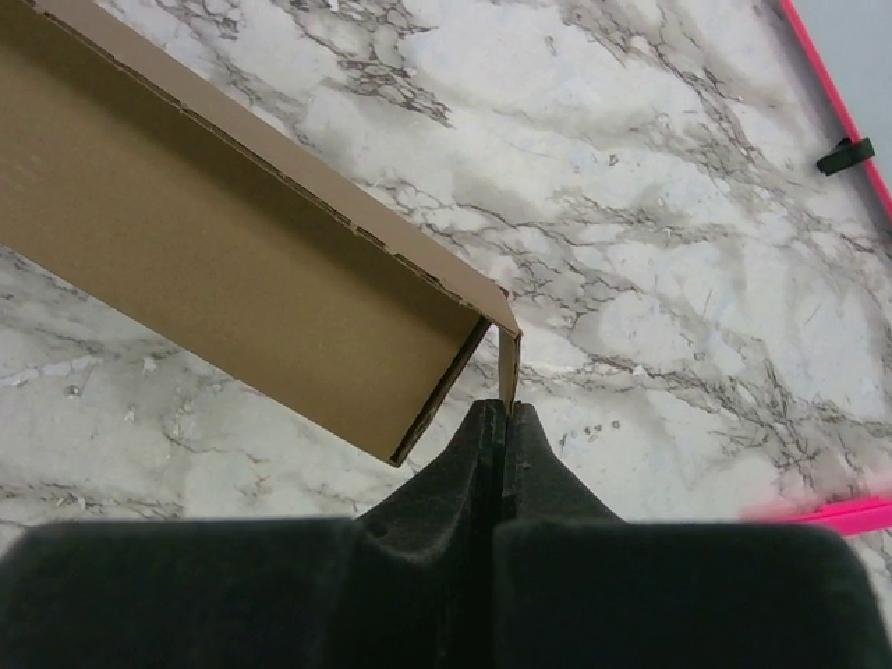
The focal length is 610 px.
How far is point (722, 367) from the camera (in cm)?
40.0
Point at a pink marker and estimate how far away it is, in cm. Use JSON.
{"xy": [869, 514], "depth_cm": 41.0}
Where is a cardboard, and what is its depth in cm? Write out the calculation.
Location: (110, 166)
Edge pixels: (152, 326), (267, 125)
Size in pixels = √((267 − 152)² + (326 − 125)²) = 232 px
True size ≈ 6.3 cm
Distance = focal length × true size ÷ size in pixels = 610 × 6.3 ÷ 232 = 16.6 cm
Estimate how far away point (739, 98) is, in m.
0.403
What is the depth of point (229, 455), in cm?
32.5
